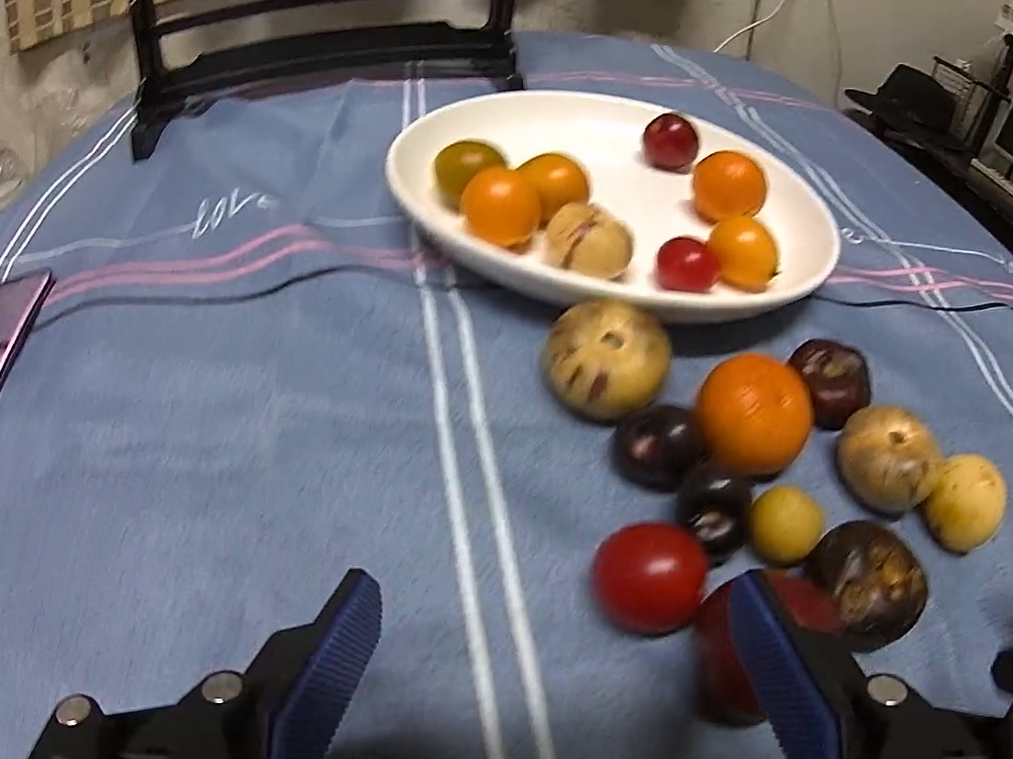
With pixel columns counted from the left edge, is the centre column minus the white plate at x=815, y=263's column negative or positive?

Negative

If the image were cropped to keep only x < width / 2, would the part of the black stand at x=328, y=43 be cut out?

No

